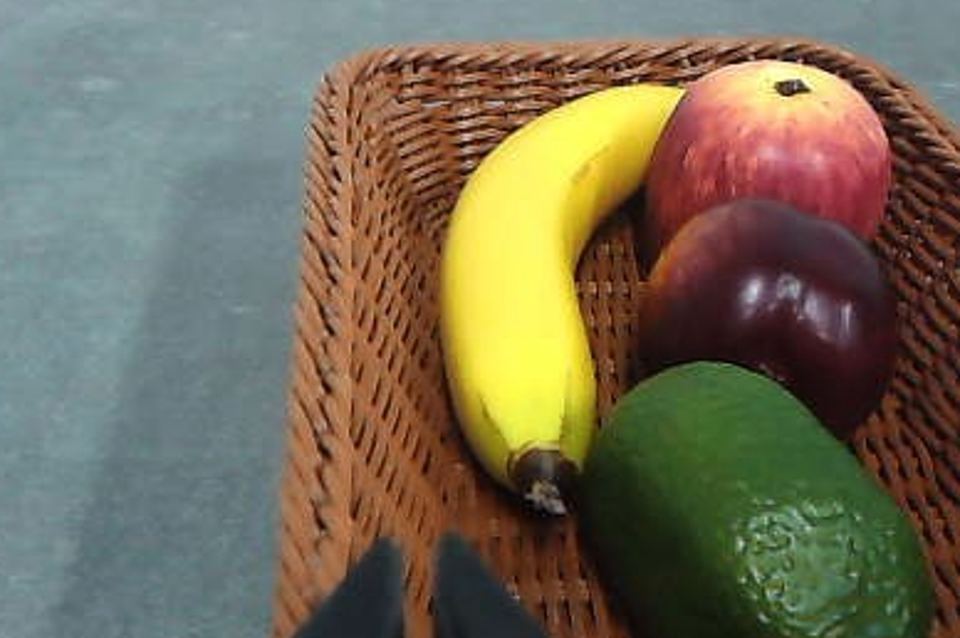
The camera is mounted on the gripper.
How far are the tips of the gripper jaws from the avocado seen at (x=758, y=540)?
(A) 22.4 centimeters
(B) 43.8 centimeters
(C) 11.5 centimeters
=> C
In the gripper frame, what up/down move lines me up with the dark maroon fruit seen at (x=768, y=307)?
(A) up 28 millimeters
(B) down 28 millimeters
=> B
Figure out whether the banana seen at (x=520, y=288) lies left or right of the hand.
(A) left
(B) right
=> B
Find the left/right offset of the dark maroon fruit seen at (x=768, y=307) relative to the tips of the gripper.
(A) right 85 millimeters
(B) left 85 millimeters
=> A
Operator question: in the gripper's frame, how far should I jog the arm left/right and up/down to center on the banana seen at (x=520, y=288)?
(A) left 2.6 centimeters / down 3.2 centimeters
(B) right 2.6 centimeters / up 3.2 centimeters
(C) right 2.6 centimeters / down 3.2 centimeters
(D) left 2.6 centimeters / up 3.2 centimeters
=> C
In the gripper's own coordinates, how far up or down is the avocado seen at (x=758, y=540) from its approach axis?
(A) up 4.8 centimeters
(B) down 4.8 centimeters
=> B
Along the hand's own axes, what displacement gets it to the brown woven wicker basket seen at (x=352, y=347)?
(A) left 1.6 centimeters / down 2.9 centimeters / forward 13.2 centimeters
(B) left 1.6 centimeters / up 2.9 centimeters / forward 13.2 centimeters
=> A
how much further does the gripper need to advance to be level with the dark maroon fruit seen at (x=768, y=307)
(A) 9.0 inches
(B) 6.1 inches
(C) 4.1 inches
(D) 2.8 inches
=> B
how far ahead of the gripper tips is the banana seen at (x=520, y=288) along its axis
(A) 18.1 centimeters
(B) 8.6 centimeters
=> A
